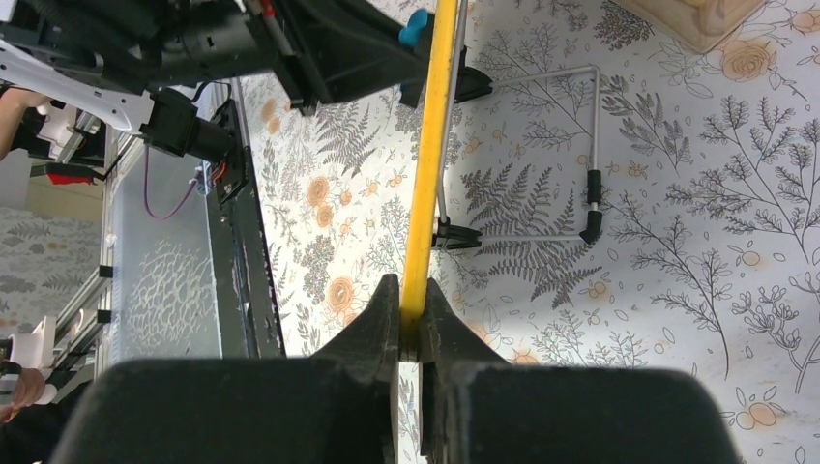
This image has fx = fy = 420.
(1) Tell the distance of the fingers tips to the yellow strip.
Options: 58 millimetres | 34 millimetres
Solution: 58 millimetres
